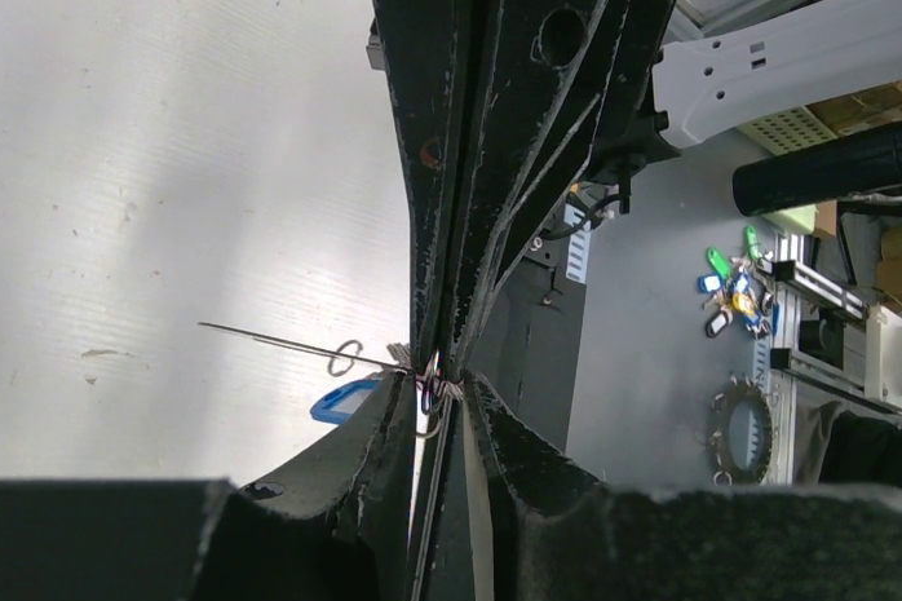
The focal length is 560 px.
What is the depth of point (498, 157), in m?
0.113
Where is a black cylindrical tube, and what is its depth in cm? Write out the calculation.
Pixel: (898, 154)
Edges: (836, 139), (850, 193)
Span in pixels = √((850 - 836)² + (193 - 139)²) = 56 px
True span ≈ 6.5 cm
Depth = focal length · true span / span in pixels = 560 · 6.5 / 56 = 65.0 cm
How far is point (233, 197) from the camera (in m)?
0.373
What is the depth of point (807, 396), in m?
0.889
